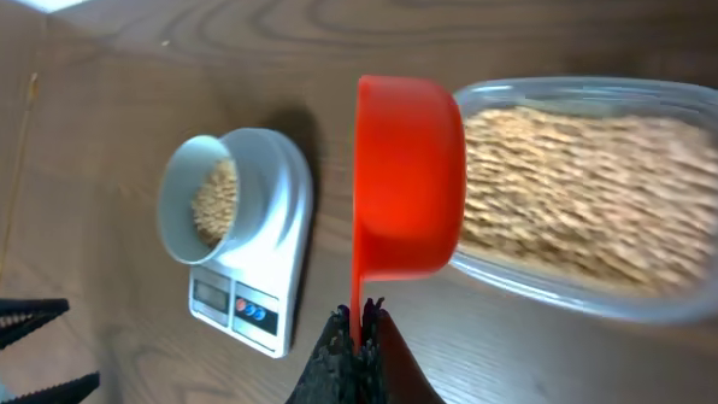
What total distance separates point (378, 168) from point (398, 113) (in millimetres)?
15

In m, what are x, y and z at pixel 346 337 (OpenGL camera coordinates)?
(-0.003, -0.030, -0.086)

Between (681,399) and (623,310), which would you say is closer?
(623,310)

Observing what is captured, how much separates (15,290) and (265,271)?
0.75m

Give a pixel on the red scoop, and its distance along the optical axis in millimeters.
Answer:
[408,176], 89 millimeters

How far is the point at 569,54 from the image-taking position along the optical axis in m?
0.28

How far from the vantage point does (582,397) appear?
256mm

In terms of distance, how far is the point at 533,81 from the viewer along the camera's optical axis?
223mm

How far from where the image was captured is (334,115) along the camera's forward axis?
38.7 centimetres

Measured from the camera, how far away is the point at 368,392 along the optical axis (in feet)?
0.21

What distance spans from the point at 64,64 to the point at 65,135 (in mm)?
159

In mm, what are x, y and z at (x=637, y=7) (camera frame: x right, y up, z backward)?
(185, 129, -263)

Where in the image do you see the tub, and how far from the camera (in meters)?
(593, 195), 0.228 meters

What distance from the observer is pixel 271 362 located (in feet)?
1.30

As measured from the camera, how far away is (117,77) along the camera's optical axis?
641mm

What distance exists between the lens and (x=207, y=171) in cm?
40.2

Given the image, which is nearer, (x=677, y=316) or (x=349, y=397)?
(x=349, y=397)

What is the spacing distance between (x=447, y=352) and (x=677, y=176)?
0.19m

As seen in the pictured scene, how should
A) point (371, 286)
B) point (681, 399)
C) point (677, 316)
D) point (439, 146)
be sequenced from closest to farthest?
1. point (439, 146)
2. point (677, 316)
3. point (681, 399)
4. point (371, 286)
